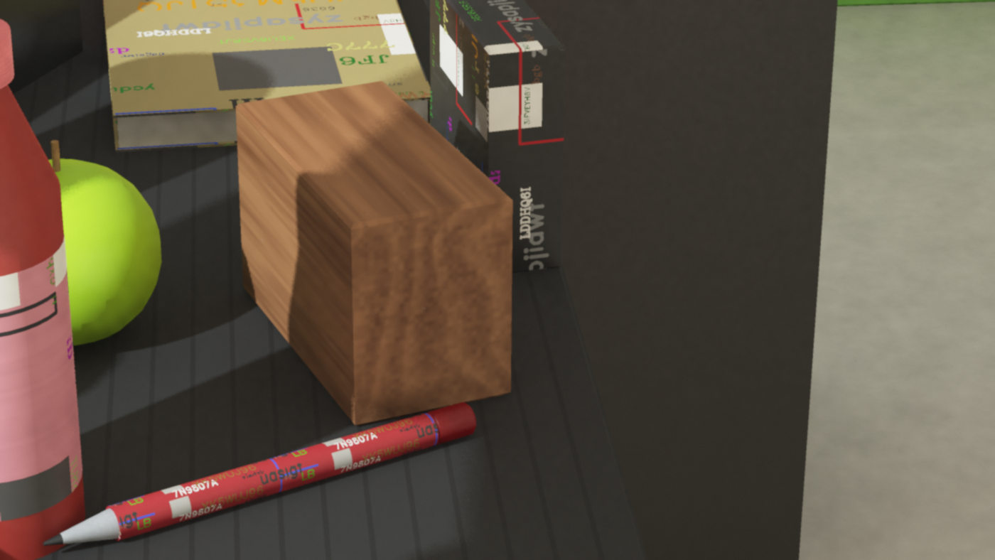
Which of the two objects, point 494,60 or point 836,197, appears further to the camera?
point 836,197

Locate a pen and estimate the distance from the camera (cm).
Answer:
(272, 475), 75.7 cm

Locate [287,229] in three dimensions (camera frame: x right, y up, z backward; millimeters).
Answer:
(-68, 16, -826)

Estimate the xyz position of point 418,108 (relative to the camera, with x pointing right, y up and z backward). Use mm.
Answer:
(-31, 68, -1007)

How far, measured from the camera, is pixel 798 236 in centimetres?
224.8

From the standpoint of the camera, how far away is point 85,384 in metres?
0.82

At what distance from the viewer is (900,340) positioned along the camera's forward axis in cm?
284.3

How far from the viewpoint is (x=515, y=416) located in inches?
31.76

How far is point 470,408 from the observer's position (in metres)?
0.79

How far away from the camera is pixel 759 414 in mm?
2324

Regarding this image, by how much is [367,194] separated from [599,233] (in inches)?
56.85

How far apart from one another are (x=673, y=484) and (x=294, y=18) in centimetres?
132.5

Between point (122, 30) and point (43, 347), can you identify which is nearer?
point (43, 347)

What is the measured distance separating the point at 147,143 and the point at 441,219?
247 millimetres

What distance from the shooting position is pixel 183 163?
0.98 meters

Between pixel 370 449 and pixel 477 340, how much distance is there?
0.182 feet

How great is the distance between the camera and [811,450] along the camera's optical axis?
2.62 m

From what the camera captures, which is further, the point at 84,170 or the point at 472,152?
the point at 472,152
